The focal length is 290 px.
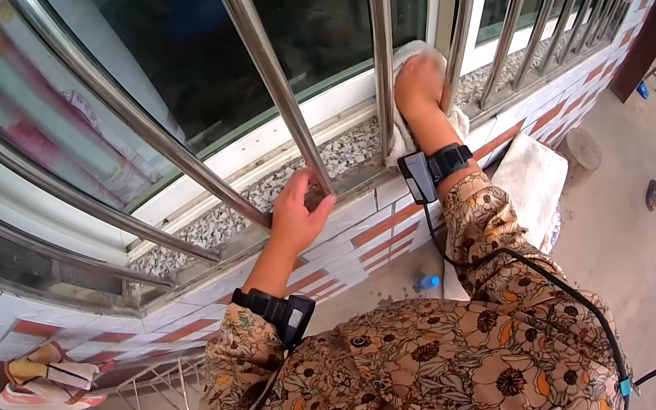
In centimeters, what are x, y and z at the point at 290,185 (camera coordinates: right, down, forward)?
(-4.8, -2.5, 37.3)

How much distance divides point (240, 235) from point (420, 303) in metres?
0.283

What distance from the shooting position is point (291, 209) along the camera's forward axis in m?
0.367

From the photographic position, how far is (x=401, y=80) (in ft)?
1.262

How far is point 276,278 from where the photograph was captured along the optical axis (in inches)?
14.55

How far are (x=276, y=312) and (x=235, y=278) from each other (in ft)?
0.470

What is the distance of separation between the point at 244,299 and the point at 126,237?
29.5 cm

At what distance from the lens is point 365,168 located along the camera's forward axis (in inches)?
17.25

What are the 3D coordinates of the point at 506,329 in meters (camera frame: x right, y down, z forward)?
(0.142, 0.102, 0.182)

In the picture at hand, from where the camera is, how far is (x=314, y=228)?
0.377m

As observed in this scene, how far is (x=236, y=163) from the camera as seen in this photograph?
44.8 centimetres

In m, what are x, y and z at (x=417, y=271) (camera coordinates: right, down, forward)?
(0.431, 0.326, 1.322)

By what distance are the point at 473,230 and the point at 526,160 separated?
18.07 inches

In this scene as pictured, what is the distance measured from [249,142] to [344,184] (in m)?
0.162

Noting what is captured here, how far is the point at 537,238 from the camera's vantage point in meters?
0.587

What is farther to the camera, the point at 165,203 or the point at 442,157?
the point at 165,203

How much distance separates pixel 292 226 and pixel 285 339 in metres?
0.151

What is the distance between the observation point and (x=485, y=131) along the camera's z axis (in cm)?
51.7

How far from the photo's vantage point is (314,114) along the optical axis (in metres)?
0.454
